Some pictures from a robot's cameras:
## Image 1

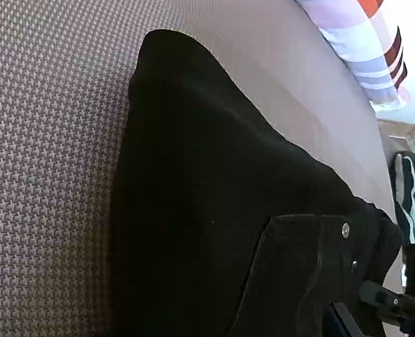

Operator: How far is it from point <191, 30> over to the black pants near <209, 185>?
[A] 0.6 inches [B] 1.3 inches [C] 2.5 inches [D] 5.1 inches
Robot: D
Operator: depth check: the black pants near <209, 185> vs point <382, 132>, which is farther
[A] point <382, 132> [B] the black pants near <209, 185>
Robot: A
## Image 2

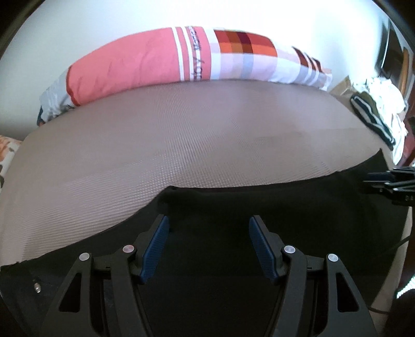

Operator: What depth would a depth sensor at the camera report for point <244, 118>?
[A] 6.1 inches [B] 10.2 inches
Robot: B
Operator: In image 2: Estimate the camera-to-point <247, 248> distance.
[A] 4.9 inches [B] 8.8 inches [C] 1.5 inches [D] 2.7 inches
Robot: A
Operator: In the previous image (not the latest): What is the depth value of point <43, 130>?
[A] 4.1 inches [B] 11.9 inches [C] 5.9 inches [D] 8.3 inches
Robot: A
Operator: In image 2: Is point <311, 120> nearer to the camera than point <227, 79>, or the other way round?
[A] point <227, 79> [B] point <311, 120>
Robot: B
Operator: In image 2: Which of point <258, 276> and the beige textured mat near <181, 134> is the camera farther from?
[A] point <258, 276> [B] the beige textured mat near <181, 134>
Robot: B
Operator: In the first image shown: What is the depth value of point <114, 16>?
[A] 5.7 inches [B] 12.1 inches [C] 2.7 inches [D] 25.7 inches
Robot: A
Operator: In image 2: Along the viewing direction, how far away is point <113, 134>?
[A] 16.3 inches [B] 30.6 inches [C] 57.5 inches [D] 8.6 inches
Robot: D
